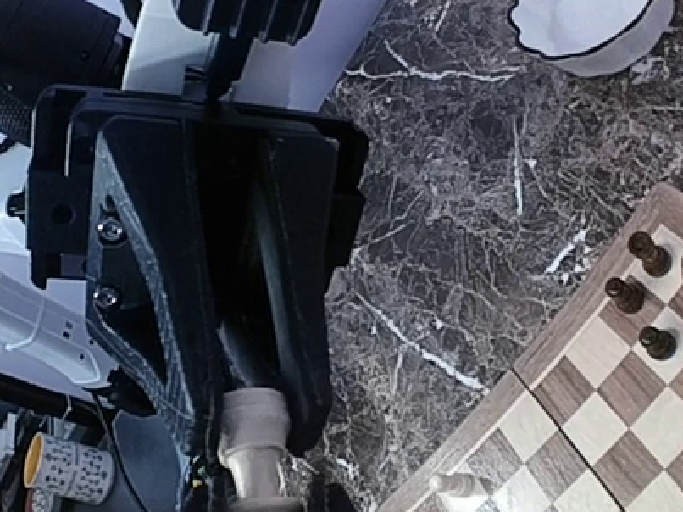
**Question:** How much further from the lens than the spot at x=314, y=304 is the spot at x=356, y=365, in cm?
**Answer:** 37.0 centimetres

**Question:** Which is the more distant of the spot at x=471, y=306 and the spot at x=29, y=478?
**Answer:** the spot at x=29, y=478

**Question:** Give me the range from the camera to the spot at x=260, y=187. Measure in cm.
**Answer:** 14.0 centimetres

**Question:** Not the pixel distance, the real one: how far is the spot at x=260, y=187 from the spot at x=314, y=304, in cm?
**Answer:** 3.6 centimetres

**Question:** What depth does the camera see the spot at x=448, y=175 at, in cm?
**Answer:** 48.8 centimetres

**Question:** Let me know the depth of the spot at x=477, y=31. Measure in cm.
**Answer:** 52.1 centimetres

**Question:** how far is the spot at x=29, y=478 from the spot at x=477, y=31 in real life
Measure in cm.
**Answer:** 82.8 centimetres

